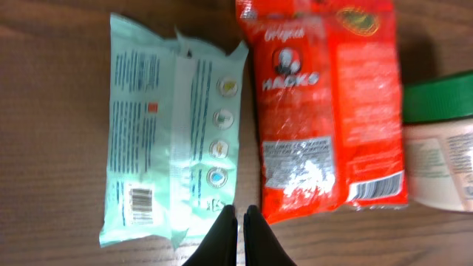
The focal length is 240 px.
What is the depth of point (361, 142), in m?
0.152
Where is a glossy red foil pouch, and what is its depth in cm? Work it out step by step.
Location: (327, 87)
Edge pixels: (258, 111), (400, 93)
Apparent size = √((400 − 258)² + (111 − 93)²) = 143 px
Real size ≈ 9.1 cm
Depth = focal length × real size / apparent size = 240 × 9.1 / 143 = 15.3 cm
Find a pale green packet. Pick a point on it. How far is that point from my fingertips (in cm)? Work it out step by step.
Where the fingertips would meet: pixel (236, 218), depth ≈ 9.5 cm
Pale green packet: pixel (148, 210), depth ≈ 14.1 cm
Forward = object depth − fingertip depth = 14.1 − 9.5 = 4.6 cm
Right of the fingertips ≈ -5.2 cm
Down from the fingertips ≈ 1.2 cm
Straight-line distance = √(forward² + right² + down²) = √(4.6² + (-5.2)² + 1.2²) = 7.0 cm
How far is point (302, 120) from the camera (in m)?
0.146
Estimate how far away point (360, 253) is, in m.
0.195
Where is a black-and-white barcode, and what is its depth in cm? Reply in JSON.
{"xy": [383, 188], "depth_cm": 16.0}
